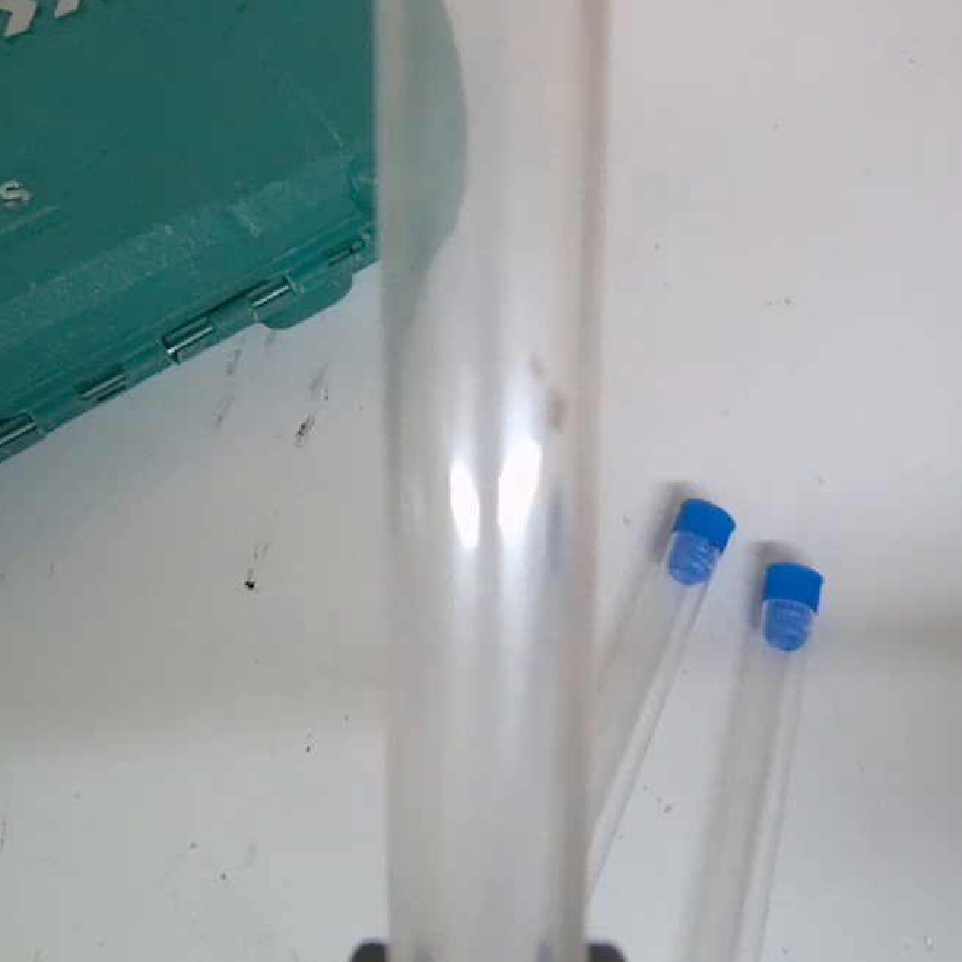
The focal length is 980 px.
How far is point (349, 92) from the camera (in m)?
0.262
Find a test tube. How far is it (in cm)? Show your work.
Location: (662, 612)
Opposite edges: (588, 803), (704, 501)
Apparent size = sqrt((704 - 588)^2 + (803 - 501)^2) = 324 px
Actual size: about 8.5 cm
Depth = focal length * actual size / apparent size = 980 * 8.5 / 324 = 25.7 cm
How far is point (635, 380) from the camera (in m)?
0.306
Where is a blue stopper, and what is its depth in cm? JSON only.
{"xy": [789, 581], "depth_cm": 28.0}
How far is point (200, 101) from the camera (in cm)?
25.4
